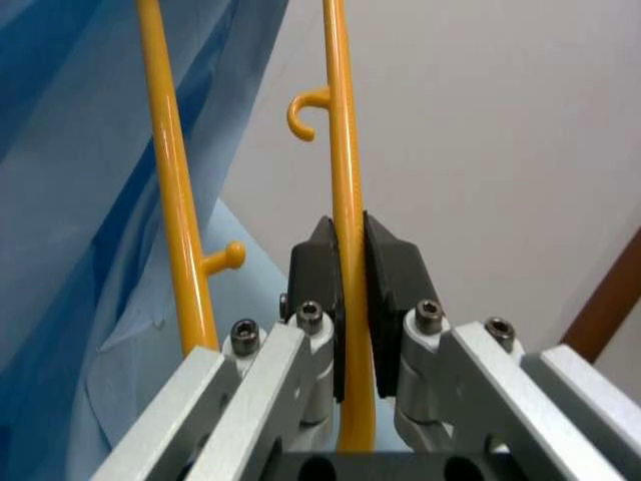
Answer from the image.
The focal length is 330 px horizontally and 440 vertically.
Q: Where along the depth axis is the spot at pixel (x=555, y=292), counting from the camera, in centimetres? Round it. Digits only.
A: 63
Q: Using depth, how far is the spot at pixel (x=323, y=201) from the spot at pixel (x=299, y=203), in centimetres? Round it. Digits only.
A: 5
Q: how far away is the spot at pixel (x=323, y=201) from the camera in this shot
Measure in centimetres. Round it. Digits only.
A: 69
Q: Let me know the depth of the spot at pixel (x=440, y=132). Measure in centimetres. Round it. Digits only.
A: 66
